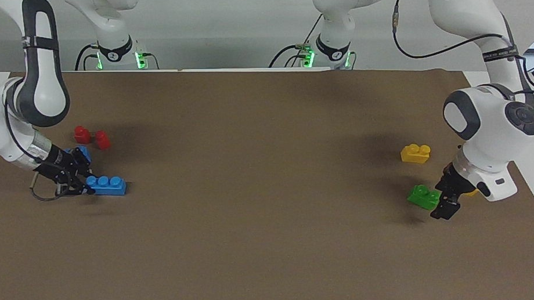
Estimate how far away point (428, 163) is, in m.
1.030
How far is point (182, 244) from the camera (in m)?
0.886
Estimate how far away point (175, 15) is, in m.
1.780
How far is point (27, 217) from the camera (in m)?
0.922
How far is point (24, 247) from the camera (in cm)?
87.7
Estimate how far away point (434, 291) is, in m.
0.832
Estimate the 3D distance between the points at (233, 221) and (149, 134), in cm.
37.5
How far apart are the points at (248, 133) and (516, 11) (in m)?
1.748
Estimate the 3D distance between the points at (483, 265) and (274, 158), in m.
0.577
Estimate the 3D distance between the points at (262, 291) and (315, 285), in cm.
12.7
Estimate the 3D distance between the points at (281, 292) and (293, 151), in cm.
39.6
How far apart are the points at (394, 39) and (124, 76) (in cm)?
151.9
